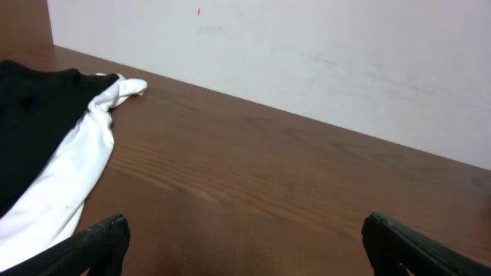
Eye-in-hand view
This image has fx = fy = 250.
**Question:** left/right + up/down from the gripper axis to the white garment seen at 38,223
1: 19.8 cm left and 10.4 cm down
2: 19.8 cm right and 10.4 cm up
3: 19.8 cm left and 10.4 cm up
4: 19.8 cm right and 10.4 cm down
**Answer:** 1

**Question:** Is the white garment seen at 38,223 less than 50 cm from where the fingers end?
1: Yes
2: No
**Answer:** 1

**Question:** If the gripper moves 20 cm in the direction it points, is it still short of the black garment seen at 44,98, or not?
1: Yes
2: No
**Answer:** 1

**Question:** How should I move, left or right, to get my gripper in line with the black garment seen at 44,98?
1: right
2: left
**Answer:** 2

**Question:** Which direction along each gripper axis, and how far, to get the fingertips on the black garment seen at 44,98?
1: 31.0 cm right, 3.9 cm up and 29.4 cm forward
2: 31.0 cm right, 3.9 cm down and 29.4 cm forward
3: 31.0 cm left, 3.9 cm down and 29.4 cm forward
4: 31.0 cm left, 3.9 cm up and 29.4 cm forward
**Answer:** 3

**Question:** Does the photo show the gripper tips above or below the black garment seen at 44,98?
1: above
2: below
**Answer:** 2

